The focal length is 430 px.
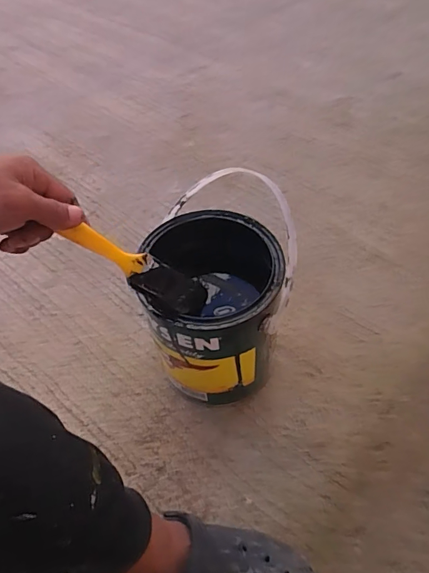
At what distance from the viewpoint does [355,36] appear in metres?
1.118

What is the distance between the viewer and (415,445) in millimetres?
561

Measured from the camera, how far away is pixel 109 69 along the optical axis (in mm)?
1106

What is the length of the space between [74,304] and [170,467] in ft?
0.994

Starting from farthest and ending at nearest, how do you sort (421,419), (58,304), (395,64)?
1. (395,64)
2. (58,304)
3. (421,419)

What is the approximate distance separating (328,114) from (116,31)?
0.667 metres

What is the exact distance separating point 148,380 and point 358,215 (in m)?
0.465

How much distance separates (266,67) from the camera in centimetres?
105.8

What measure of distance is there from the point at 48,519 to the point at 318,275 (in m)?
0.543

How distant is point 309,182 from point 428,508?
1.844ft

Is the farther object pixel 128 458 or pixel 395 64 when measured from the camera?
pixel 395 64

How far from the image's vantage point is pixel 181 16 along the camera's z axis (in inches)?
48.22

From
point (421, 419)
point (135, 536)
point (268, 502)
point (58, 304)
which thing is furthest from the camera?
point (58, 304)

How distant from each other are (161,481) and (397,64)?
3.451ft

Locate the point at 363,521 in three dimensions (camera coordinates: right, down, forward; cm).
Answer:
(17.6, 27.8, 51.3)

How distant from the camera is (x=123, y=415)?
591mm

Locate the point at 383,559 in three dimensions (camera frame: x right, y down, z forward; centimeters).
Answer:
(19.3, 31.2, 49.7)

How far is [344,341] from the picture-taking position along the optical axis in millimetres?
638

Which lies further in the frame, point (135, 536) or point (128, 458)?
point (128, 458)

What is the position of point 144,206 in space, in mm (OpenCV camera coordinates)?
(-132, -151, 819)

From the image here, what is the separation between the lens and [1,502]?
0.236m

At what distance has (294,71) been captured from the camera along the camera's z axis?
1.041 m

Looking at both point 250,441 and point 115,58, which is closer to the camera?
point 250,441
